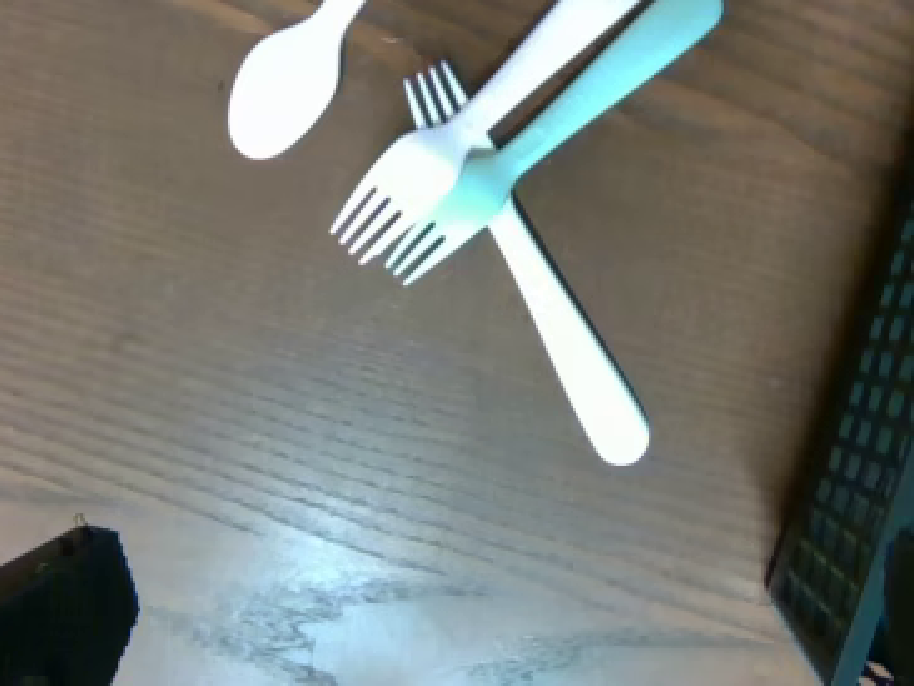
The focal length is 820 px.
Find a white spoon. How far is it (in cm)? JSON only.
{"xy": [284, 86], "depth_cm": 29.5}
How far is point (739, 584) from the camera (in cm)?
30.9
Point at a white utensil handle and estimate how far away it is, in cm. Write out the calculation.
Pixel: (597, 386)
Edge pixels: (500, 213), (636, 461)
Size in the image = √((636 − 500)² + (461 − 213)²) = 283 px
Actual size ≈ 10.6 cm
Depth = focal length × actual size ÷ size in the image = 820 × 10.6 ÷ 283 = 30.7 cm
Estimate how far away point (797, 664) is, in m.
0.311
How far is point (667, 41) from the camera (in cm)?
30.3
